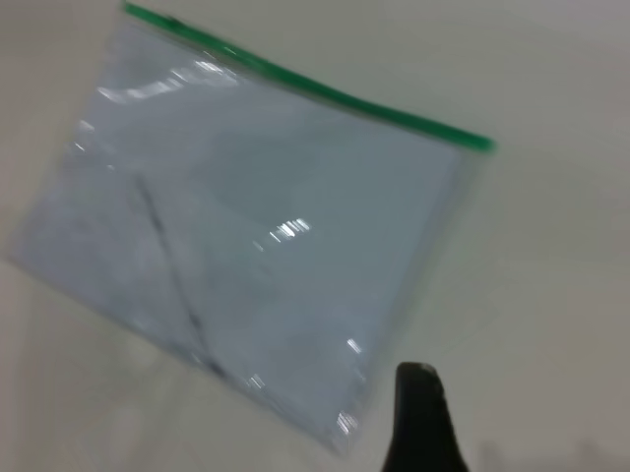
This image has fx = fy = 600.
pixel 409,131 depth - 425 mm
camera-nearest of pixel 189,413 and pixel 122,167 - Pixel 189,413
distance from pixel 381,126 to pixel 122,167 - 209 mm
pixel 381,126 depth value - 431 mm
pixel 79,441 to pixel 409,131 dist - 313 mm
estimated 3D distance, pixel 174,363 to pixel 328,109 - 215 mm
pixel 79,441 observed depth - 412 mm
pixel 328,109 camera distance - 449 mm
